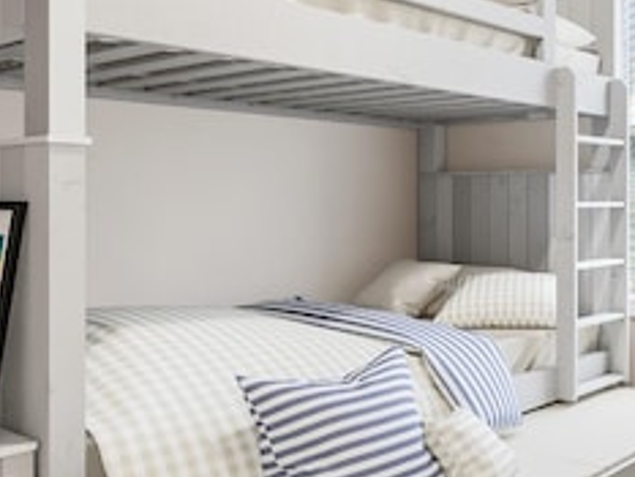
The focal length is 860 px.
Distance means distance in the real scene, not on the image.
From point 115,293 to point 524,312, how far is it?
149 centimetres

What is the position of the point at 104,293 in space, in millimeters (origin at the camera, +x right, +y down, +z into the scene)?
(-703, 179, 3197)

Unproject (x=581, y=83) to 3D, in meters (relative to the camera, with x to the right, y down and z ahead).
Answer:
(1.02, -0.60, 3.16)

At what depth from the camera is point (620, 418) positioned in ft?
9.74

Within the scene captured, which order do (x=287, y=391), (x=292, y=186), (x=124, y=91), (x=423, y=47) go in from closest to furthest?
(x=287, y=391) → (x=423, y=47) → (x=124, y=91) → (x=292, y=186)

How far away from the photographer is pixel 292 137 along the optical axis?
3.73m

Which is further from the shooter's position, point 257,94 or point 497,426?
point 257,94

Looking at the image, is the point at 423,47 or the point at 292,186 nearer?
the point at 423,47

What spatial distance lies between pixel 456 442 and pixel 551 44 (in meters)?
1.58

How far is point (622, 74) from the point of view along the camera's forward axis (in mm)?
3535

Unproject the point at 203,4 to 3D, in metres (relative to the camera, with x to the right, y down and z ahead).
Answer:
(-0.25, -0.54, 2.02)

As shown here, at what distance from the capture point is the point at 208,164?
345cm

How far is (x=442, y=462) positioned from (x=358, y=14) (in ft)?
3.99

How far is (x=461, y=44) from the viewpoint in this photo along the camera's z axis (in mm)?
2640

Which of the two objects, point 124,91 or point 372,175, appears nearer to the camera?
point 124,91

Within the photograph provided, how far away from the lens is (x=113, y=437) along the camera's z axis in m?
1.97

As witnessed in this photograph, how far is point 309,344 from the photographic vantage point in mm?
2529

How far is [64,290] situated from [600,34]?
2551 millimetres

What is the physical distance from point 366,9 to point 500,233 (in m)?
1.71

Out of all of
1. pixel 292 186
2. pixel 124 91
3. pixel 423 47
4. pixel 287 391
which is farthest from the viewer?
pixel 292 186

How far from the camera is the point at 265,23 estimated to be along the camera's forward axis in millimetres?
2115

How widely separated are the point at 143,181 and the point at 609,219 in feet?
5.97

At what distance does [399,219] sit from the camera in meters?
4.18
